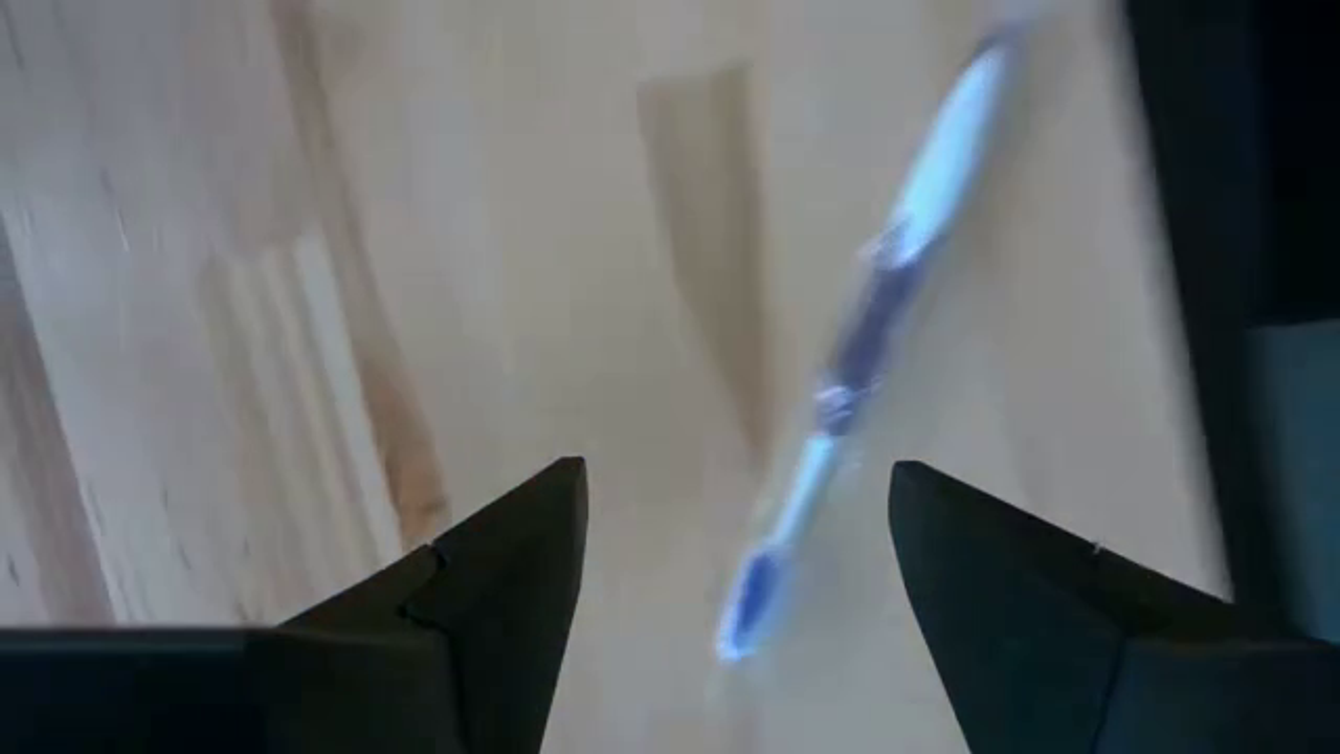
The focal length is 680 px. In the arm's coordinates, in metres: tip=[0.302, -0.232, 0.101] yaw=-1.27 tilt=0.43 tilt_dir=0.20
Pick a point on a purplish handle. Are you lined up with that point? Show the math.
Purplish handle: pixel (859, 359)
Spot straight below the gripper: (694, 471)
Offset right in the image ≈ 0.049 m
Offset up in the image ≈ 0.034 m
Image right, in the arm's axes = (cos(yaw), sin(yaw)) = (cos(-1.27), sin(-1.27)) = (0.296, -0.955)
Image up, in the arm's axes = (-sin(yaw), cos(yaw)) = (0.955, 0.296)
Move = offset right * image right + offset up * image up = 0.049 * (0.296, -0.955) + 0.034 * (0.955, 0.296) = (0.047, -0.037) m
New position = tip + move = (0.302, -0.232) + (0.047, -0.037) = (0.349, -0.269) m
Distance to move = sqrt(0.047^2 + (-0.037)^2) = 0.060 m
Lined up (within 0.02 m)? 0.060 >= 0.02, so no
